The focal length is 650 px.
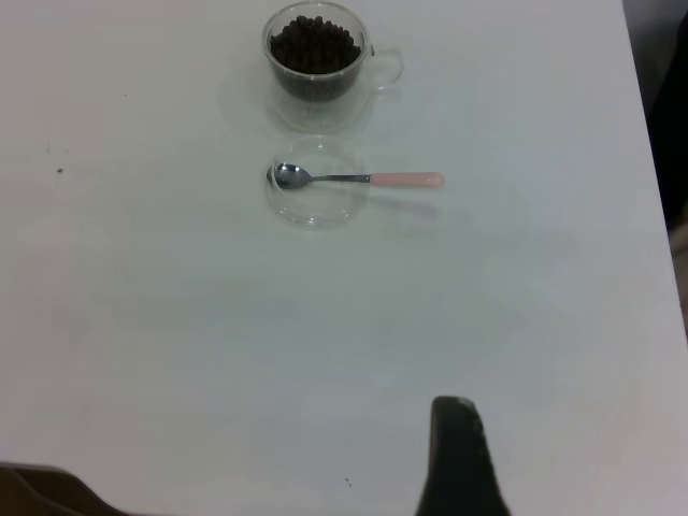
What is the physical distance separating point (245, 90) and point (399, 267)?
0.225 metres

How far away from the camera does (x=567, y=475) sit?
1.463ft

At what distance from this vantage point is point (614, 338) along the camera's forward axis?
1.625ft

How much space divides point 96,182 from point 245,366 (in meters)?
0.208

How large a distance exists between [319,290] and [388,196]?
107mm

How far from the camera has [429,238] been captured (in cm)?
53.3

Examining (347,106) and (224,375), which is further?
(347,106)

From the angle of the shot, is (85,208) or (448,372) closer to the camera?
(448,372)

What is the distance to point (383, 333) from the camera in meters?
0.492

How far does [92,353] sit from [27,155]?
19.6cm

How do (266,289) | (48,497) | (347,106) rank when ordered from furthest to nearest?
(347,106), (266,289), (48,497)

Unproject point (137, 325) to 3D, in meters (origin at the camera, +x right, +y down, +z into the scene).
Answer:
(-0.150, 0.046, 0.489)

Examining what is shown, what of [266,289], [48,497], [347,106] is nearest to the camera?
[48,497]

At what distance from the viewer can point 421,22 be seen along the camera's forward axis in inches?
25.56

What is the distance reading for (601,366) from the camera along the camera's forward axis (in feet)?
1.588

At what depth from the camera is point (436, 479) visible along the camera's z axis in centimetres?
9.4

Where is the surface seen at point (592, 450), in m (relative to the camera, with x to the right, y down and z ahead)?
(0.175, 0.129, 0.454)

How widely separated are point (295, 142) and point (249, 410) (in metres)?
0.240

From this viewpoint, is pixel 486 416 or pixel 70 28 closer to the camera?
pixel 486 416

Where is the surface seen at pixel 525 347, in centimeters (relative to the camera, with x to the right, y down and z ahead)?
(13.9, 6.3, 49.0)

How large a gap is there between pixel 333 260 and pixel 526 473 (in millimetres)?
209

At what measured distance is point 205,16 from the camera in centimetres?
64.4

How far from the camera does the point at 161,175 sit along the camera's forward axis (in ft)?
1.818
